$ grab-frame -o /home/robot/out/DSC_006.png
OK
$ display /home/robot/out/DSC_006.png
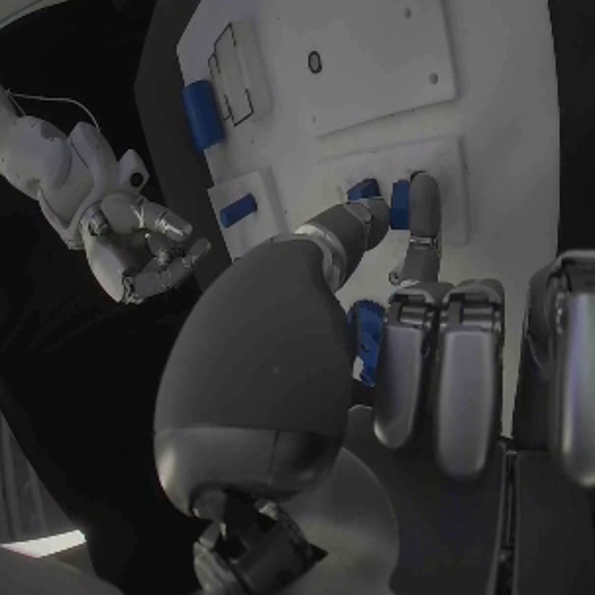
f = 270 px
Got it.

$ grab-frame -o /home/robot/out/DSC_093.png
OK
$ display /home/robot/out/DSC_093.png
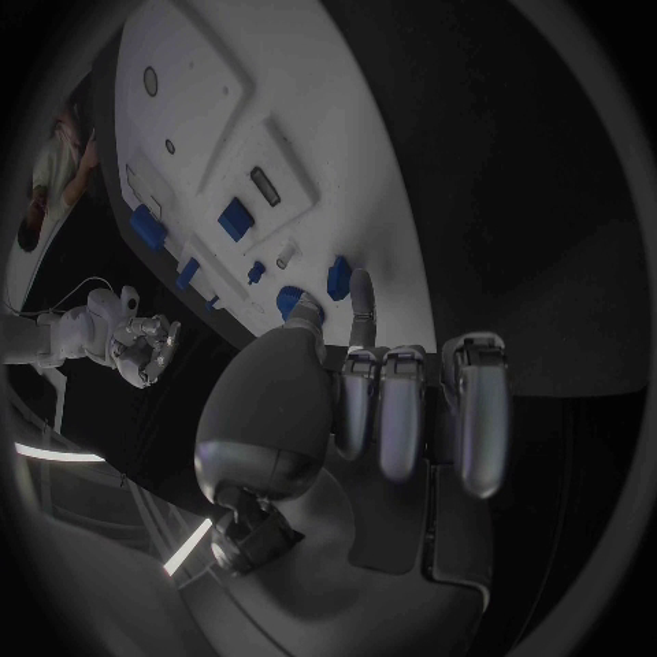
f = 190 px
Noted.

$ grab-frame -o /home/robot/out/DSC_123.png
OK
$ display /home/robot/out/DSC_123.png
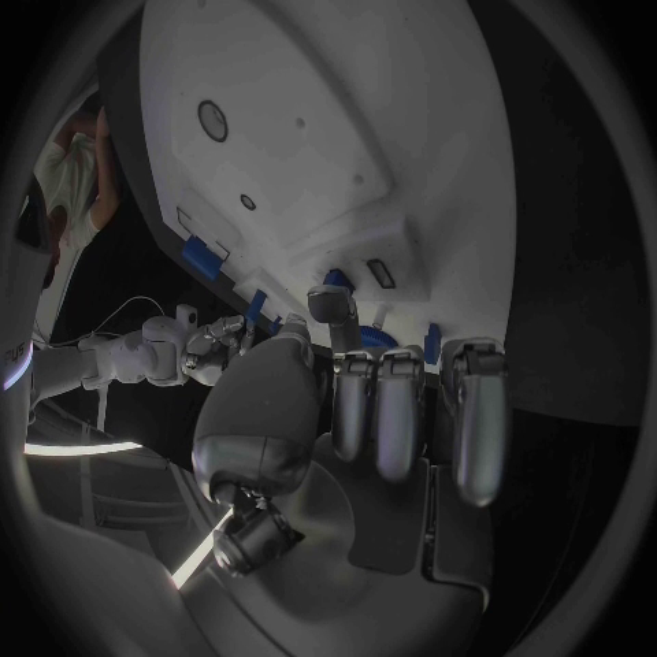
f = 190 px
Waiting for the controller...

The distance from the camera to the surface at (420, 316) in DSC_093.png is 15.0 cm.
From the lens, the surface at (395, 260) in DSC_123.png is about 9.8 cm away.
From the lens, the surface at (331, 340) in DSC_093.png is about 25.4 cm away.
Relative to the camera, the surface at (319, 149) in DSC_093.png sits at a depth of 8.3 cm.
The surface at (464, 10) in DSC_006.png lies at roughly 7.6 cm from the camera.
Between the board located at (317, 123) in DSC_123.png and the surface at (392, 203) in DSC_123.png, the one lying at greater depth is the surface at (392, 203) in DSC_123.png.
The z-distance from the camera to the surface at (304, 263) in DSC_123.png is 14.4 cm.
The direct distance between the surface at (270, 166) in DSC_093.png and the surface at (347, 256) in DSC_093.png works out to 7.5 cm.
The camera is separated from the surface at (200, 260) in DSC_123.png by 21.8 cm.
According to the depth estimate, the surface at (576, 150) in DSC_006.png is 6.8 cm from the camera.
